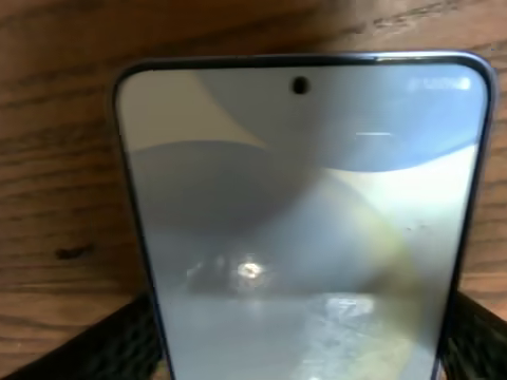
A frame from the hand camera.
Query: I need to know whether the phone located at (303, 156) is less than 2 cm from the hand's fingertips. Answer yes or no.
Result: No
